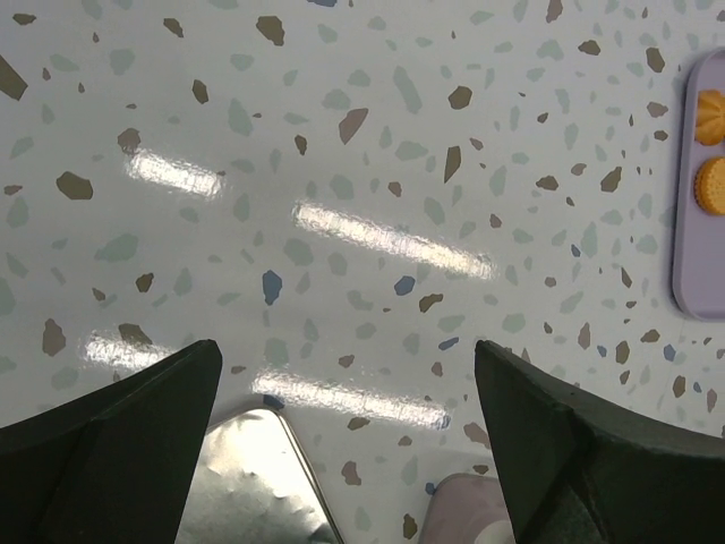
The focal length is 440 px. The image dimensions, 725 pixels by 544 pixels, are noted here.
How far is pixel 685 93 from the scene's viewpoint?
354mm

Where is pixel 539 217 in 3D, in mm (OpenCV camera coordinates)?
(126, -43, 327)

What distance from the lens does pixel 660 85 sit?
0.348m

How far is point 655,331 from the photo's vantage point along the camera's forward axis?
0.364 meters

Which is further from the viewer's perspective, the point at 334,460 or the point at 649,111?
the point at 649,111

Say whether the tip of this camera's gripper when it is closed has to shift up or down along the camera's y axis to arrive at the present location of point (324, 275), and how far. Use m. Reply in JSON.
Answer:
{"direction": "up", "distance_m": 0.024}

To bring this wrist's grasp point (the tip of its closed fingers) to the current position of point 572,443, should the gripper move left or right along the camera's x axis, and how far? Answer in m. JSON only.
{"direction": "right", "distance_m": 0.045}

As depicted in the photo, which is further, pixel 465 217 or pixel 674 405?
pixel 674 405

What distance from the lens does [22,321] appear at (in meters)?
0.244

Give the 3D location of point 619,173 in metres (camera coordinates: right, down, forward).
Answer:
(0.195, -0.080, 0.343)

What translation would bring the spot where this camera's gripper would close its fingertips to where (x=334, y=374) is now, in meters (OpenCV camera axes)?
(-0.015, 0.041, 0.146)

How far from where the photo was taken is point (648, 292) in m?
0.359

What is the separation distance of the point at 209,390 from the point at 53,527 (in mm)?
69

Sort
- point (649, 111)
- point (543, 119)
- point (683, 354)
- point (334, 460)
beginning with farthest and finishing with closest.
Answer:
point (683, 354)
point (649, 111)
point (543, 119)
point (334, 460)

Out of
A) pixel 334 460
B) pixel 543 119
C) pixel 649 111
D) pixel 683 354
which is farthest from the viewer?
pixel 683 354

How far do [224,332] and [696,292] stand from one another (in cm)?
37.9

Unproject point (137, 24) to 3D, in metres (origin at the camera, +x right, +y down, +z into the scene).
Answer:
(-0.132, -0.143, 0.249)

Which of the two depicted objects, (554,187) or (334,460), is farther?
(554,187)

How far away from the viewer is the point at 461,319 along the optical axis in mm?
316

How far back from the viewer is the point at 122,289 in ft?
0.842

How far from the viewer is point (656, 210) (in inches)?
13.98

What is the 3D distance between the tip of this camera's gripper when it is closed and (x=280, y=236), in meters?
0.147

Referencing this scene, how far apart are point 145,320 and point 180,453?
0.555 feet

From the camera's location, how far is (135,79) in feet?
0.823

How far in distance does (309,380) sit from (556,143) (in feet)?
0.810

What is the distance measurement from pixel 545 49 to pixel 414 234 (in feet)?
0.553
